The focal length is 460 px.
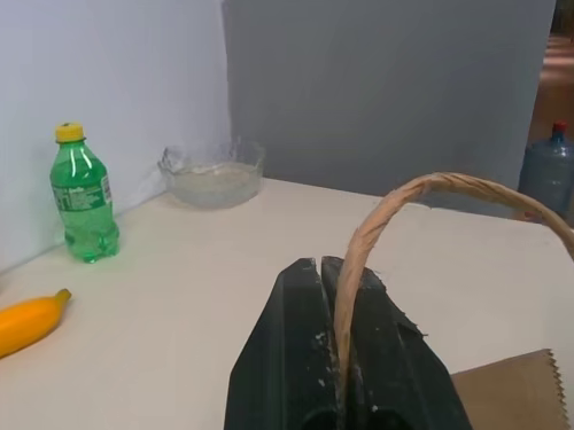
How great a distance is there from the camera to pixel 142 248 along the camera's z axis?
573mm

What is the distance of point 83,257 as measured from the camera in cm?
54.0

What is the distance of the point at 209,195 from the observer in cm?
66.2

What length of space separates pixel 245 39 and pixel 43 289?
0.543 metres

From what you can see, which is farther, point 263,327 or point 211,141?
point 211,141

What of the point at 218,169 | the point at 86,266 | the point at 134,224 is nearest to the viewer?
the point at 86,266

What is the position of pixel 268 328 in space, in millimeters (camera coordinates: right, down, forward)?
(-3, 18, 69)

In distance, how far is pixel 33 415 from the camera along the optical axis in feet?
1.082

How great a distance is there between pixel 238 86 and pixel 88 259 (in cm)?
45.1

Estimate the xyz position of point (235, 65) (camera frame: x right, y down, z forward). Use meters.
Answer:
(-0.093, -0.272, 0.835)

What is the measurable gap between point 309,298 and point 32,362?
1.306 ft

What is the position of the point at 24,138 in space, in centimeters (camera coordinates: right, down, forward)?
(-30.6, -9.0, 52.4)

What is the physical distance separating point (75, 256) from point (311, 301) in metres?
0.544

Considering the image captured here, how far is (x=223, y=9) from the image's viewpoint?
80.3cm

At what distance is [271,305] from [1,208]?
1.788 ft

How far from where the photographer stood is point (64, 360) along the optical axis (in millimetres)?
384

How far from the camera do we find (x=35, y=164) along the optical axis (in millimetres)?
539

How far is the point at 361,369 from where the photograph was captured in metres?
0.060

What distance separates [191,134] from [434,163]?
0.417m

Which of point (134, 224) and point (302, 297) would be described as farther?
point (134, 224)

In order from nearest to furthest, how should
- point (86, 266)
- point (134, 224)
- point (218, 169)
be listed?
point (86, 266)
point (134, 224)
point (218, 169)

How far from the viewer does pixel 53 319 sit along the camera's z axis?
41.4 cm

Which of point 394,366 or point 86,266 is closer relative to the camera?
point 394,366
